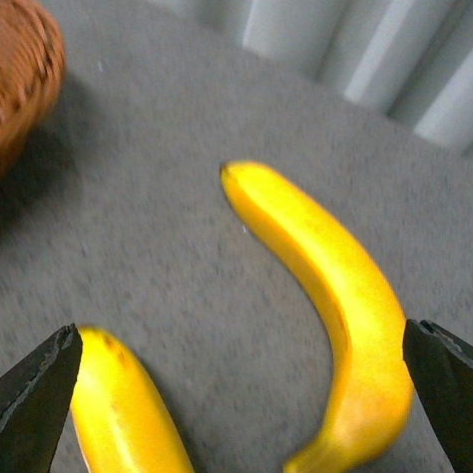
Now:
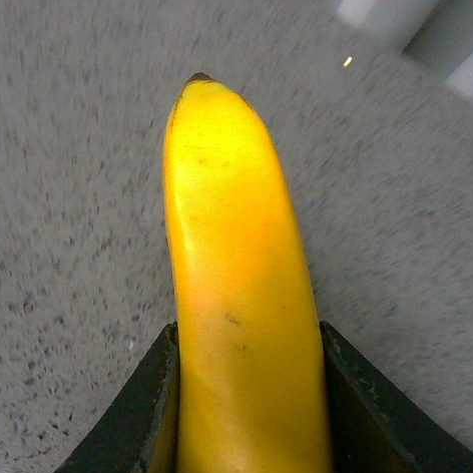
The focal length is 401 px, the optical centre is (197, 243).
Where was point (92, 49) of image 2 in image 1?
[212, 110]
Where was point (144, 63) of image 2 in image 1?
[241, 117]
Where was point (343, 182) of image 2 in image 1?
[360, 176]
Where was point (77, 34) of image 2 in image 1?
[202, 103]
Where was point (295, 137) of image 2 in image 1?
[330, 154]
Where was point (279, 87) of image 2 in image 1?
[316, 130]
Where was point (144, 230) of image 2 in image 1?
hidden
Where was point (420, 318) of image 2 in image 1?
[413, 239]
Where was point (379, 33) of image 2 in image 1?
[369, 105]
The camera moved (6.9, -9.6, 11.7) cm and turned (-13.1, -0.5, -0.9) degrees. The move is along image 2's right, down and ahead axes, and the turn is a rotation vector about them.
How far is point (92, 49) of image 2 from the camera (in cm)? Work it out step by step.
Match in image 1: (212, 110)
Lens distortion: small
Without the rotation = (212, 110) rotated by (13.1, 0.5, 0.9) degrees = (221, -2)
Shift in x = 221 - 92 = 129 px
Pixels from centre = 221 - 197 = 24 px
Depth = (focal length * move right - pixels from centre * move ahead) / shift = (401 * 6.9 - 24 * 11.7) / 129 = (2766.9 - 280.8) / 129 = 2486.1 / 129 = 19.3 cm
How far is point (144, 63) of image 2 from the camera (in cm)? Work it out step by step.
Match in image 1: (241, 117)
Lens distortion: small
Without the rotation = (241, 117) rotated by (13.1, 0.5, 0.9) degrees = (252, 7)
Shift in x = 252 - 144 = 108 px
Pixels from centre = 252 - 197 = 55 px
Depth = (focal length * move right - pixels from centre * move ahead) / shift = (401 * 6.9 - 55 * 11.7) / 108 = (2766.9 - 643.5) / 108 = 2123.4 / 108 = 19.7 cm
